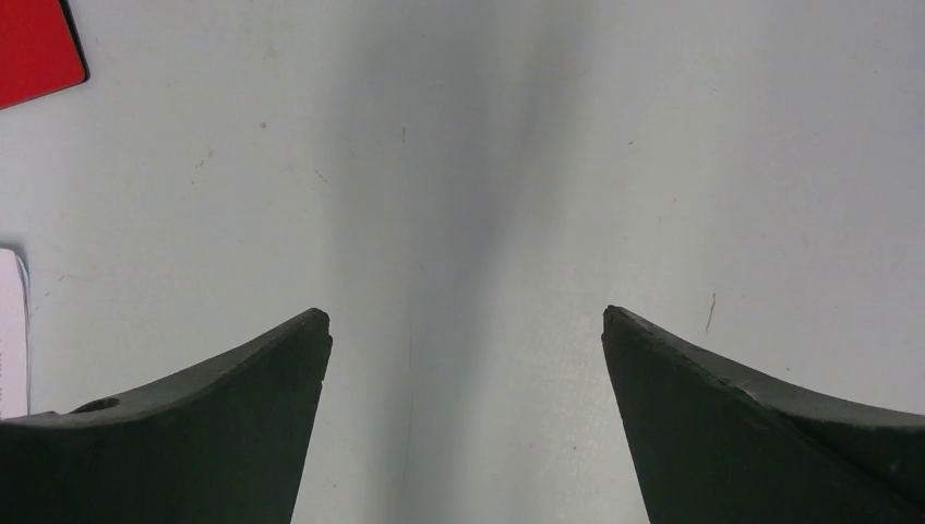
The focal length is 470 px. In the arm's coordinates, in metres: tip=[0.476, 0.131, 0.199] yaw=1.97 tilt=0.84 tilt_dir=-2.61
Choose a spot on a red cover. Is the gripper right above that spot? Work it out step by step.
Red cover: at (43, 68)
Spot straight below the gripper: (502, 274)
Error right in the image ≈ -0.351 m
Error up in the image ≈ 0.154 m
Image right, in the arm's axes = (cos(yaw), sin(yaw)) = (cos(1.97), sin(1.97)) = (-0.389, 0.921)
Image up, in the arm's axes = (-sin(yaw), cos(yaw)) = (-0.921, -0.389)
Move = error right × image right + error up × image up = -0.351 × (-0.389, 0.921) + 0.154 × (-0.921, -0.389) = (-0.005, -0.383) m
Goal = tip + move = (0.476, 0.131) + (-0.005, -0.383) = (0.471, -0.252) m
Length of the move = √((-0.005)² + (-0.383)²) = 0.383 m
Lined up (within 0.02 m)? 0.383 ≥ 0.02, so no
